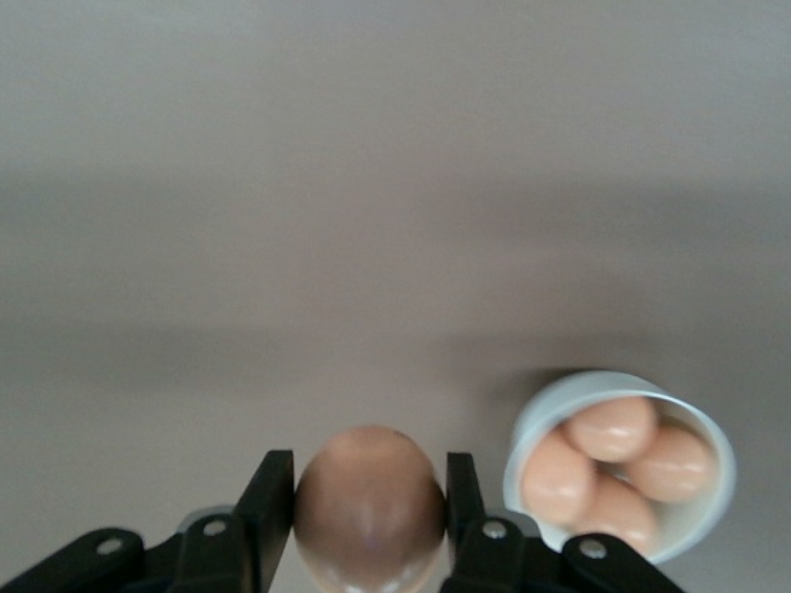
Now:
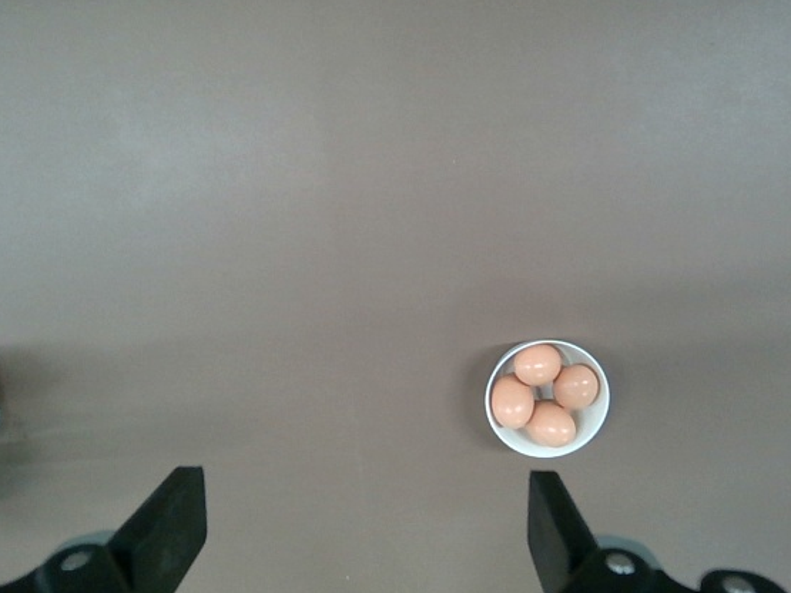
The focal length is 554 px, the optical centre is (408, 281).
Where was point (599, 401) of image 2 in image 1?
[707, 494]
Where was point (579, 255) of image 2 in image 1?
[720, 235]
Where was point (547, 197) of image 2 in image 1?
[690, 116]
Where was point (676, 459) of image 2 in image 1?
[785, 571]
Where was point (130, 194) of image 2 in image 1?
out of view
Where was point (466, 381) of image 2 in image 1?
[477, 420]
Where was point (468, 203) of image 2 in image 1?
[535, 105]
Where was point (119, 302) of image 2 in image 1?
out of view
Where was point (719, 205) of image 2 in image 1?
out of view
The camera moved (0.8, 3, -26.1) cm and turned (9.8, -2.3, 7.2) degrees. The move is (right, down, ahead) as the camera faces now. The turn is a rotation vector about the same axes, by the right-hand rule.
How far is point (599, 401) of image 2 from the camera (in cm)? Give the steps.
Same point in image 1: (707, 494)
Lens distortion: small
With the camera's turn undone = (707, 494) rotated by (-9.8, 2.3, -7.2) degrees = (796, 572)
Parallax in x = 796 − 599 = 197 px
Pixels from centre = 796 − 408 = 388 px
Depth = (focal length × move right − pixels from centre × move ahead) / parallax = (554 × 0.8 − 388 × (-26.1)) / 197 = (443.2 − (-10126.8)) / 197 = 10570 / 197 = 53.7 cm
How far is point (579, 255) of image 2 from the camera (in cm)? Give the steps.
Same point in image 1: (720, 235)
Lens distortion: small
With the camera's turn undone = (720, 235) rotated by (-9.8, 2.3, -7.2) degrees = (746, 289)
Parallax in x = 746 − 579 = 167 px
Pixels from centre = 746 − 408 = 338 px
Depth = (focal length × move right − pixels from centre × move ahead) / parallax = (554 × 0.8 − 338 × (-26.1)) / 167 = (443.2 − (-8821.8)) / 167 = 9265 / 167 = 55.5 cm
